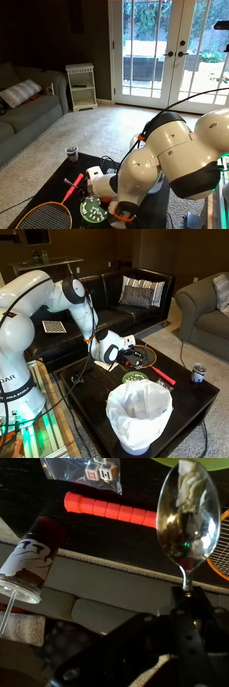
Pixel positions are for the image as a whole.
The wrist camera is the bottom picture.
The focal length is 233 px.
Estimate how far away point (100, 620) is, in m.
1.22
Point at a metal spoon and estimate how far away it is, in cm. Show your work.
Pixel: (188, 527)
Endpoints: (156, 525), (219, 530)
Size in pixels = √((219 − 156)² + (530 − 525)²) = 63 px
Actual size ≈ 4.4 cm
Depth = focal length × actual size ÷ size in pixels = 233 × 4.4 ÷ 63 = 16.3 cm
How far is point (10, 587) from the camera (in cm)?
37.0
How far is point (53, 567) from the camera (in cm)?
130.5
